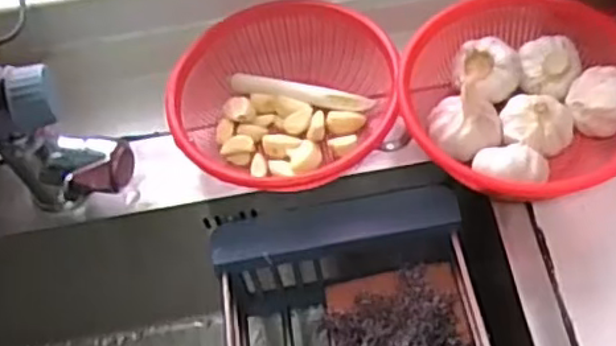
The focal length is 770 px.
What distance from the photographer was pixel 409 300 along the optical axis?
569mm

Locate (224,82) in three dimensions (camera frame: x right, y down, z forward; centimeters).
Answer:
(-6.6, -7.2, 61.5)

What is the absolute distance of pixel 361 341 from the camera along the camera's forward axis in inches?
22.02

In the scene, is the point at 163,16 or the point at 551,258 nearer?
the point at 551,258

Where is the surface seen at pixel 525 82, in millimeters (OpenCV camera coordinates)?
(163, -68, 570)

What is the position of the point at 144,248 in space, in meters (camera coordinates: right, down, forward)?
(-0.152, 0.071, 0.730)

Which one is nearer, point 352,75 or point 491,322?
point 491,322

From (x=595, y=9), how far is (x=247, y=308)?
35.5 cm

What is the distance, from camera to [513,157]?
509mm

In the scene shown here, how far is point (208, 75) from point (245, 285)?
0.561ft

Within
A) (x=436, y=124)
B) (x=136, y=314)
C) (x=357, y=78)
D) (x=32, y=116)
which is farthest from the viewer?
(x=136, y=314)

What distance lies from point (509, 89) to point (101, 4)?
1.061ft

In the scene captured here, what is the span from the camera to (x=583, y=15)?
0.560 m

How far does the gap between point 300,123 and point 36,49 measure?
0.723ft

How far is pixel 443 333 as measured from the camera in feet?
1.818

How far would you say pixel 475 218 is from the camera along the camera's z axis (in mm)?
565

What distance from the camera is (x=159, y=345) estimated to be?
716mm

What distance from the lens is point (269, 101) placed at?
603 millimetres

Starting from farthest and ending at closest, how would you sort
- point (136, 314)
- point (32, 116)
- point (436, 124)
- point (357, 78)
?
point (136, 314)
point (357, 78)
point (436, 124)
point (32, 116)

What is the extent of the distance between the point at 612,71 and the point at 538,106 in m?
0.059

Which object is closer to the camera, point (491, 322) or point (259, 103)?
point (491, 322)

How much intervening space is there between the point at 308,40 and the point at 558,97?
20.1 cm

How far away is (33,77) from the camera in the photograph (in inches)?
19.43
